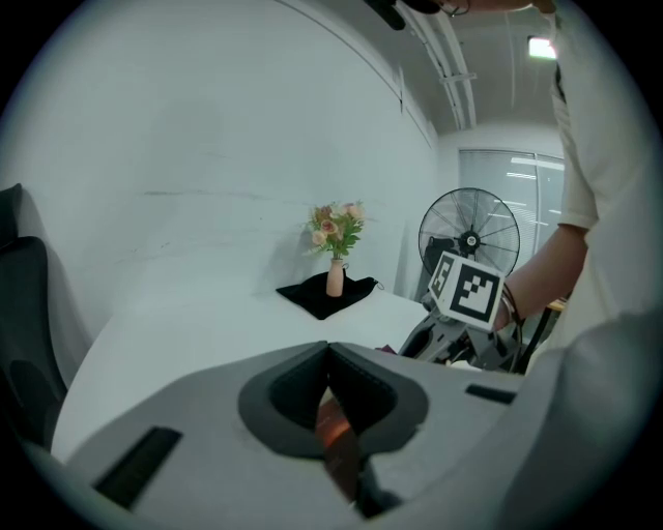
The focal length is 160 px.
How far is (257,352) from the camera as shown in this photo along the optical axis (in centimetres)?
25.3

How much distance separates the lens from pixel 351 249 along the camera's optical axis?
2.565 ft

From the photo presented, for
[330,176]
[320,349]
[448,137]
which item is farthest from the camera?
[448,137]

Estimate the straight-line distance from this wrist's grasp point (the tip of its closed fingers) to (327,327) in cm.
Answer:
27.1

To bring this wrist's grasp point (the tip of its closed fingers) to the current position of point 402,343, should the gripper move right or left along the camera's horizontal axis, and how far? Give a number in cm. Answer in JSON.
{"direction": "right", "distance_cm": 15.6}

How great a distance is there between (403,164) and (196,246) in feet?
4.370

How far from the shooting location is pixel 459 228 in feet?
3.205

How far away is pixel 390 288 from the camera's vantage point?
123.7 cm

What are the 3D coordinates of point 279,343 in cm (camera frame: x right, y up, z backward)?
(-10.6, -15.9, -28.9)

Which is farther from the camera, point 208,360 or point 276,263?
point 276,263

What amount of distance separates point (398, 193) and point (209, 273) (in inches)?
46.15

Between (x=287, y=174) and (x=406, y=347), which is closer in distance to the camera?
(x=406, y=347)

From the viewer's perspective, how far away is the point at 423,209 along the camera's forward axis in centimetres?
144.7

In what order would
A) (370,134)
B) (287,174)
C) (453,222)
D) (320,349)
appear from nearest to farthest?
(320,349), (287,174), (370,134), (453,222)

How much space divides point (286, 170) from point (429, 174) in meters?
1.746

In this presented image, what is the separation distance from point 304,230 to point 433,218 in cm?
107.6

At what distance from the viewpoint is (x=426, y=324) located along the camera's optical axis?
0.209m

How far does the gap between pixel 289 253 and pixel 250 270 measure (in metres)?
0.150

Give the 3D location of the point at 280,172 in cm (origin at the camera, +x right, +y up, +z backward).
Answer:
(-16.7, 30.3, -45.2)

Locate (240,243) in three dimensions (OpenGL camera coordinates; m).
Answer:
(-0.270, 0.064, -0.425)

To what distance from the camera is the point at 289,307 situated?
1.428 feet

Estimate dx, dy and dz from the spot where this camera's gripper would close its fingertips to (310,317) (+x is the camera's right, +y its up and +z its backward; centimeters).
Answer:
(-6.4, -8.4, -28.9)

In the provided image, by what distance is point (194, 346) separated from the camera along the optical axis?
22.5cm

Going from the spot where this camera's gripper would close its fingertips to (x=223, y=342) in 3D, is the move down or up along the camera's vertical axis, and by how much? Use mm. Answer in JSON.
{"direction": "down", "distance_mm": 101}

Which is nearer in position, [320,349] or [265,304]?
[320,349]

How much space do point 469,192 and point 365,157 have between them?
0.869 m

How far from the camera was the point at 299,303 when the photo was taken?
45.1 cm
